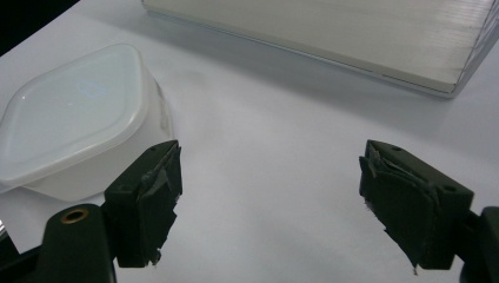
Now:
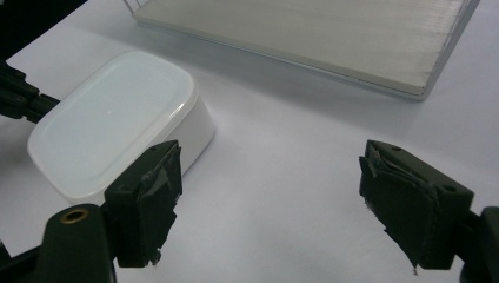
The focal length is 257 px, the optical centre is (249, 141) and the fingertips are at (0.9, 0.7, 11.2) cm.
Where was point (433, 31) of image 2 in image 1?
[465, 25]
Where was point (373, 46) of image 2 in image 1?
[398, 40]
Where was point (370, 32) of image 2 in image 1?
[394, 25]
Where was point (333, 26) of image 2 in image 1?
[354, 18]
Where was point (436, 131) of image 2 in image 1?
[466, 131]
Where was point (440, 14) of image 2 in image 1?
[472, 7]
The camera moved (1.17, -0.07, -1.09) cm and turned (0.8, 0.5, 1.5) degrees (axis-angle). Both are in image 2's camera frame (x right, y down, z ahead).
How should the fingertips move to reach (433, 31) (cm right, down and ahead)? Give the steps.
Match in image 1: (465, 25)
Lens distortion: small
Corrected for the turn = (465, 25) rotated by (-0.8, -0.5, -1.5) degrees = (457, 25)
Shift in x = 457 - 433 = 24 px
Pixels from centre = 457 - 249 = 208 px
Depth = (focal length * move right - pixels from centre * move ahead) / shift = (257 * 1.17 - 208 * (-1.09)) / 24 = (300.69 - (-226.72)) / 24 = 527.41 / 24 = 22.0 cm
Right of the camera ≈ 16.0 cm
Down from the camera ≈ -9.5 cm
From the fingertips = (right, down, depth) - fingertips = (16.0, -9.5, 22.0) - (0.9, 0.7, 11.2) = (15.1, -10.2, 10.8) cm
Between the fingers? no
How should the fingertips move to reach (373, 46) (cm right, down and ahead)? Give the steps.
Match in image 1: (398, 40)
Lens distortion: small
Corrected for the turn = (398, 40) rotated by (-0.8, -0.5, -1.5) degrees = (392, 41)
Shift in x = 392 - 373 = 19 px
Pixels from centre = 392 - 249 = 143 px
Depth = (focal length * move right - pixels from centre * move ahead) / shift = (257 * 1.17 - 143 * (-1.09)) / 19 = (300.69 - (-155.87)) / 19 = 456.56 / 19 = 24.0 cm
Right of the camera ≈ 11.8 cm
Down from the camera ≈ -9.0 cm
From the fingertips = (right, down, depth) - fingertips = (11.8, -9.0, 24.0) - (0.9, 0.7, 11.2) = (10.9, -9.7, 12.8) cm
Between the fingers? no
